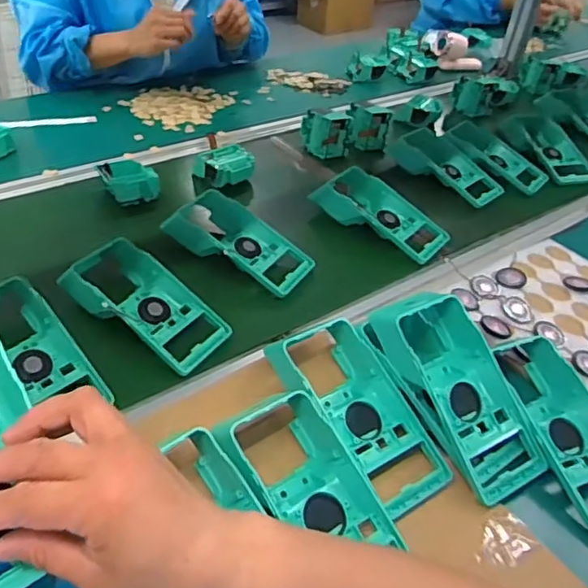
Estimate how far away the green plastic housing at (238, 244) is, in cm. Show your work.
Opposite edges: (184, 205), (297, 287)
Real size ~ 17.5 cm
Apparent size = sqrt((297 - 184)**2 + (287 - 205)**2) = 140 px
Focal length ~ 600 px
Depth = focal length * real size / apparent size = 600 * 17.5 / 140 = 75.0 cm
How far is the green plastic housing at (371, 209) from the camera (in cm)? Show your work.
Opposite edges: (331, 179), (435, 258)
Real size ~ 18.3 cm
Apparent size = sqrt((435 - 331)**2 + (258 - 179)**2) = 131 px
Depth = focal length * real size / apparent size = 600 * 18.3 / 131 = 83.8 cm
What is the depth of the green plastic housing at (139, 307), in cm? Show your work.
Opposite edges: (83, 257), (204, 362)
Real size ~ 17.1 cm
Apparent size = sqrt((204 - 83)**2 + (362 - 257)**2) = 160 px
Depth = focal length * real size / apparent size = 600 * 17.1 / 160 = 64.1 cm
